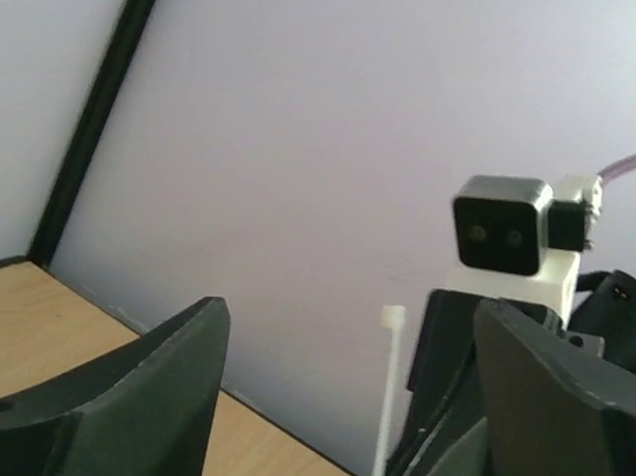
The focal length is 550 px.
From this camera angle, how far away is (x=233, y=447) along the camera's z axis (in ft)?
2.221

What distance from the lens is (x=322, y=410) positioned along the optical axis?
2.656 feet

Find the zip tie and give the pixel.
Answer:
(385, 403)

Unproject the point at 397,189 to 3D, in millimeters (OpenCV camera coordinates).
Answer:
(106, -64, 729)

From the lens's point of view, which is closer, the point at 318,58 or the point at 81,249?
the point at 318,58

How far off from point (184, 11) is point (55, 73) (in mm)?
190

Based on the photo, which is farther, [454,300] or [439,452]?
[454,300]

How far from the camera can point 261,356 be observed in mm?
826

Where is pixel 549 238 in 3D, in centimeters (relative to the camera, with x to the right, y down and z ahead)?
(10.7, 0.0, 24.7)

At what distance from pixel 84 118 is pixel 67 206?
0.141m

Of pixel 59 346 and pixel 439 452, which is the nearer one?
pixel 439 452

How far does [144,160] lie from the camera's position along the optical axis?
2.728 ft

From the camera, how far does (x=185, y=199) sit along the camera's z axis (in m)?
0.824

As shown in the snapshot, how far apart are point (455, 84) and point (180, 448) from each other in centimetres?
65.1

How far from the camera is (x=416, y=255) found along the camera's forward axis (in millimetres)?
736

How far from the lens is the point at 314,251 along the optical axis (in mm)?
778

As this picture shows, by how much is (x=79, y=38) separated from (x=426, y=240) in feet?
1.739

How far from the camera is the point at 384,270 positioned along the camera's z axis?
75.3 centimetres
